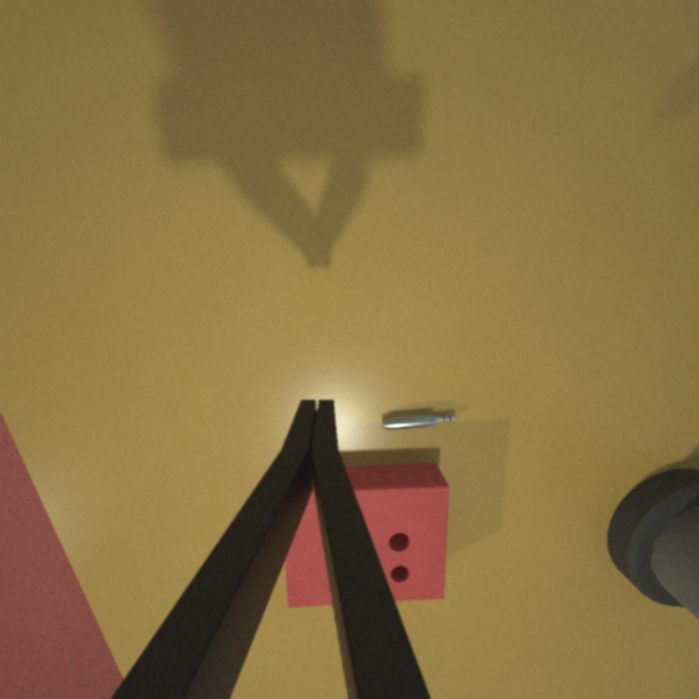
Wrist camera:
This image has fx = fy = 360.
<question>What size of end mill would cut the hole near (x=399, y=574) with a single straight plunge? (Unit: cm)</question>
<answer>1.1</answer>
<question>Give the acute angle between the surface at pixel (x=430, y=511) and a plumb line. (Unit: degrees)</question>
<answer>90</answer>
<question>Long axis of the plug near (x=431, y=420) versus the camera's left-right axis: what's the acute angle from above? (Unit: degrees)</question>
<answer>4</answer>
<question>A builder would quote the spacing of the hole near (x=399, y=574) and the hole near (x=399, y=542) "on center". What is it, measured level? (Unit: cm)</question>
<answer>2.1</answer>
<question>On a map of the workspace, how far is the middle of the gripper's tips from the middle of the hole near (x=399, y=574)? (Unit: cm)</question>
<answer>13.3</answer>
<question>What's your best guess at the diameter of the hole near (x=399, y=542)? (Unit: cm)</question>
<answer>1.2</answer>
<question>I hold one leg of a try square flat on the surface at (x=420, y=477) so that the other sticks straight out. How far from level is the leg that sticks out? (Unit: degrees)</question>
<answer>0</answer>
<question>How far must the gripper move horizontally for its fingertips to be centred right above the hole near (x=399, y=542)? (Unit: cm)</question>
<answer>11.3</answer>
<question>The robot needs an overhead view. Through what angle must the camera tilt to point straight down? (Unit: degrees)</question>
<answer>11</answer>
